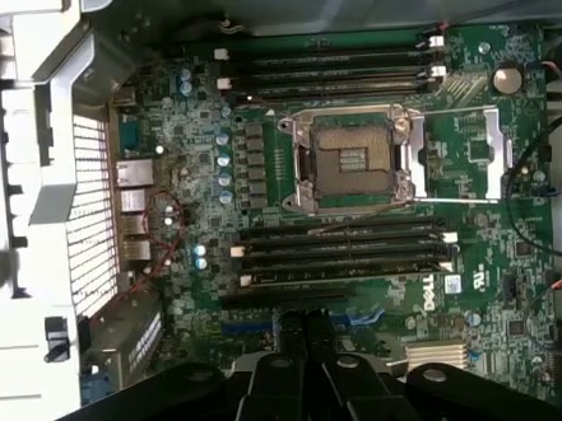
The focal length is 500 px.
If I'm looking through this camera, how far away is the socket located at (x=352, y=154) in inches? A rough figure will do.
~14 in

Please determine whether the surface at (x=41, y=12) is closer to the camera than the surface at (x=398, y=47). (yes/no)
Yes

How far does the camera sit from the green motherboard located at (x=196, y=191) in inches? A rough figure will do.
~14 in

